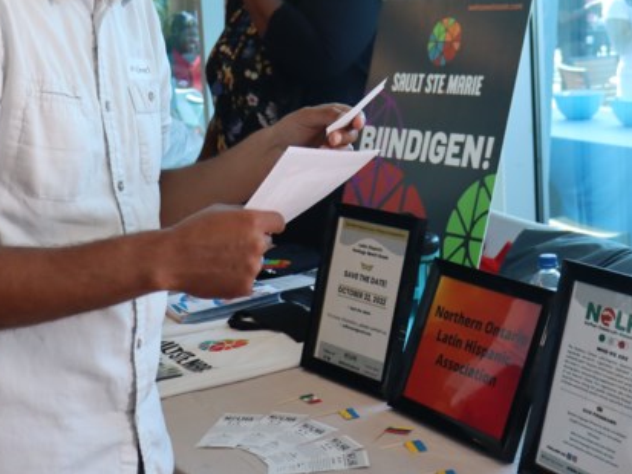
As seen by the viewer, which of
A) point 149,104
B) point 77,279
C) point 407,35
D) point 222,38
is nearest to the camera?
point 77,279

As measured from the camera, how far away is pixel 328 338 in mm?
1889

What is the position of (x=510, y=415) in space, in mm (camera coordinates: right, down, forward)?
(268, 245, 1473)

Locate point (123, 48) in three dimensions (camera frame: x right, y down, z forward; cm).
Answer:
(-23, -23, 133)

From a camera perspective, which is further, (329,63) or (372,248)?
(329,63)

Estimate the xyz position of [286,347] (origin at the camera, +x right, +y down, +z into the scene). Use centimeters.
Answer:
(-5, 21, 205)

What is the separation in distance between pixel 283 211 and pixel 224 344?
0.84 metres

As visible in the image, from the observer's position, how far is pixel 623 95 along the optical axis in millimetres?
2886

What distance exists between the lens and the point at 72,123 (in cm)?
119

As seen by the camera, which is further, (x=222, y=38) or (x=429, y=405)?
(x=222, y=38)

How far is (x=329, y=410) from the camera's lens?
1728 millimetres

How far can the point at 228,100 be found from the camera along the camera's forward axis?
3061 millimetres

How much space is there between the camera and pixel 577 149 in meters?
3.09

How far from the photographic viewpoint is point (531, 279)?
8.13 ft

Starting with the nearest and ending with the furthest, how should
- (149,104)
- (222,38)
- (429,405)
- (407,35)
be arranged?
(149,104) < (429,405) < (407,35) < (222,38)

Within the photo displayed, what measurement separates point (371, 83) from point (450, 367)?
1152mm

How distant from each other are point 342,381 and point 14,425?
724 mm

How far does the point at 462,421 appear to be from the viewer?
1.56 m

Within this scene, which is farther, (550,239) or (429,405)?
(550,239)

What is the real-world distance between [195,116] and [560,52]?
261cm

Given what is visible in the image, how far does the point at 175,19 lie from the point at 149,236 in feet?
13.7

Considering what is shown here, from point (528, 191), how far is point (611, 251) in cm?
84

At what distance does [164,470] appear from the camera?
1404 mm
